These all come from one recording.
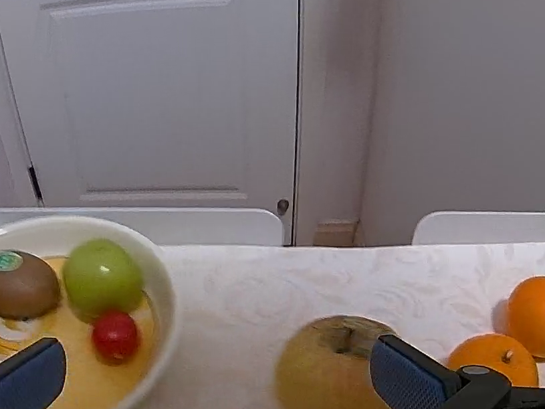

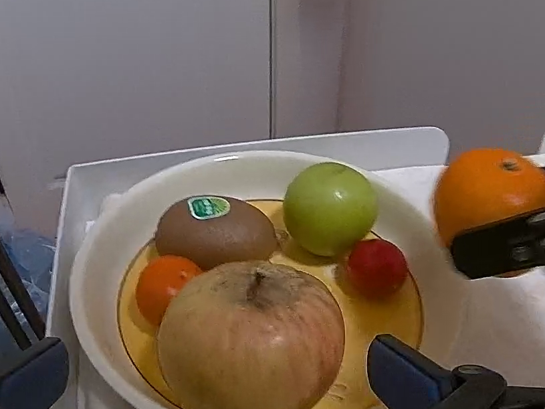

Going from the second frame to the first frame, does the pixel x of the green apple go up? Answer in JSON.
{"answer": "no"}
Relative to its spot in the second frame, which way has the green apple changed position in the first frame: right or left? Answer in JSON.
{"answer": "left"}
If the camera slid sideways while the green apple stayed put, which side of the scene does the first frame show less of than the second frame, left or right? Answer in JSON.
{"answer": "left"}
